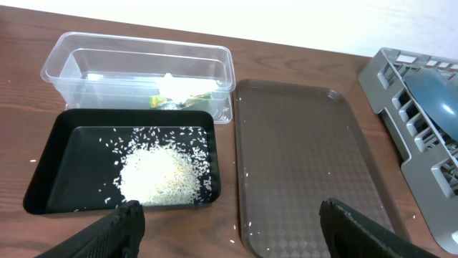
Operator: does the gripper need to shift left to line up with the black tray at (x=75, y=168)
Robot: yep
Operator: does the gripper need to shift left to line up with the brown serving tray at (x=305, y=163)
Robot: nope
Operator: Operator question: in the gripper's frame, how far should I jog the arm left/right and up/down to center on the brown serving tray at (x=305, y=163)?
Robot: right 15.2 cm, then down 19.7 cm
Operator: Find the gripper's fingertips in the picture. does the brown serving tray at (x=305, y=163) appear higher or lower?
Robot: higher
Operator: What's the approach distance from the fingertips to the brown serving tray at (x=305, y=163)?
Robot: about 32.2 cm
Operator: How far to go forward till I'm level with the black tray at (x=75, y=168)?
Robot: about 24.7 cm
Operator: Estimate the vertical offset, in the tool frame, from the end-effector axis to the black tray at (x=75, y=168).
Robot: down 15.6 cm
